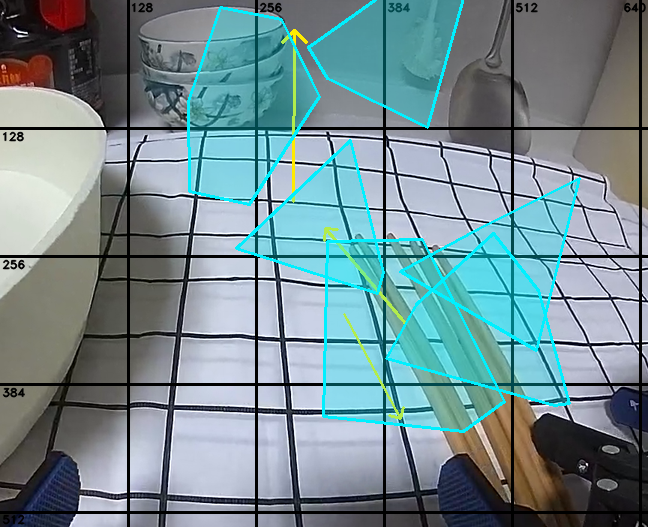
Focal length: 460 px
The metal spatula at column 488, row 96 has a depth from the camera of 38.5 cm.
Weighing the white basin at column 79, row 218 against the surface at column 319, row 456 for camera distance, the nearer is the white basin at column 79, row 218.
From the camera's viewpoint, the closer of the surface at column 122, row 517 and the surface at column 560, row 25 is the surface at column 122, row 517.
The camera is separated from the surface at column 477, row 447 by 17.4 cm.
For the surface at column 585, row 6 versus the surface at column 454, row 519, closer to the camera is the surface at column 454, row 519.
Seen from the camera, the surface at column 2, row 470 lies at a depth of 12.5 cm.
